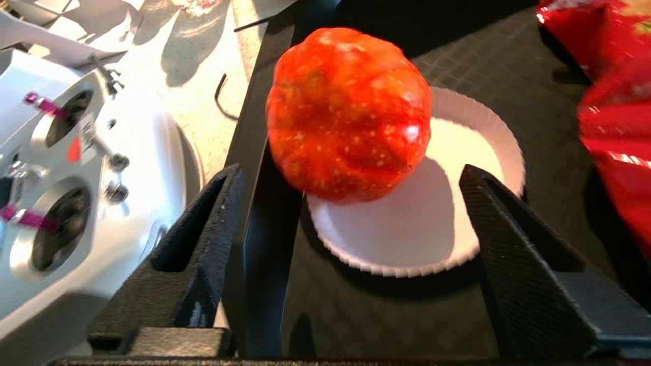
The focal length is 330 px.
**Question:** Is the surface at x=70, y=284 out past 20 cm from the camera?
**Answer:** no

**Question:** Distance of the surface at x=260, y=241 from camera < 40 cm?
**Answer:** yes

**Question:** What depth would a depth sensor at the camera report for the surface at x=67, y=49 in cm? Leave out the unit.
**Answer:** 36.2

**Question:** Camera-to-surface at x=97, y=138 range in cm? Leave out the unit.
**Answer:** 19.4

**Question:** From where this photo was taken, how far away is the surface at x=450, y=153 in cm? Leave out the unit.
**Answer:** 18.0

